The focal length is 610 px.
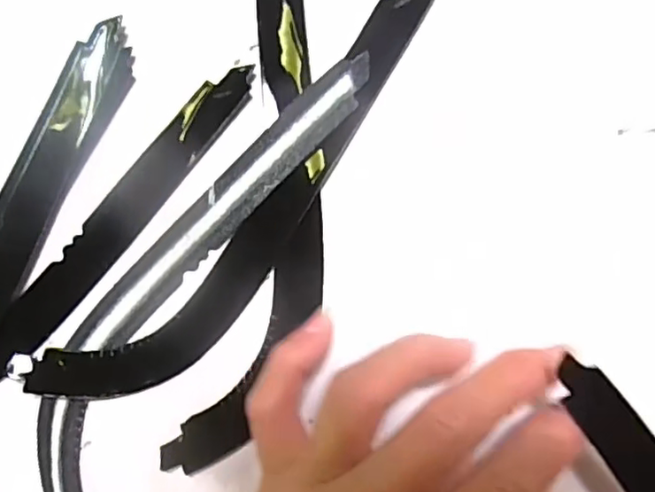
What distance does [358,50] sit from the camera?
0.221m

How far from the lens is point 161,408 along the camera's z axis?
8.73 inches

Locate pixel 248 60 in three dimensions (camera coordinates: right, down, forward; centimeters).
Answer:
(-2.9, -6.7, 22.3)

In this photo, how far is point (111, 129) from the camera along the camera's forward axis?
0.226 metres

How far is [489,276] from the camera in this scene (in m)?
0.232

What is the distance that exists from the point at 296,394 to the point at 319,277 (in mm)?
42

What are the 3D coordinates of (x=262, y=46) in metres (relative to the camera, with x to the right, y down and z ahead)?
(-0.024, -0.072, 0.224)

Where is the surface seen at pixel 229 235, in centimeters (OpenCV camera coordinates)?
(-3.6, -0.4, 22.0)

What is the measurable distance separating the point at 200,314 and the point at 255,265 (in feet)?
0.090

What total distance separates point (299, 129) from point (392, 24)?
0.160ft

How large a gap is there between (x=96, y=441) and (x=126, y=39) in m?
0.152

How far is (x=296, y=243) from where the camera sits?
0.219 m

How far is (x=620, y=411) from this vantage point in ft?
0.581

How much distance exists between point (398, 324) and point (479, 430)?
5.9 cm

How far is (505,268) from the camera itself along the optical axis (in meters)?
0.232

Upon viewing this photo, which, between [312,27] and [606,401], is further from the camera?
[312,27]

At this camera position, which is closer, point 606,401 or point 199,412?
point 606,401

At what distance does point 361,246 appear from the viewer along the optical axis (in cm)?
22.5

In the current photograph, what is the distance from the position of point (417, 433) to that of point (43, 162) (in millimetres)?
164

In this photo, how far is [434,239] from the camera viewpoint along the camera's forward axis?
0.232m
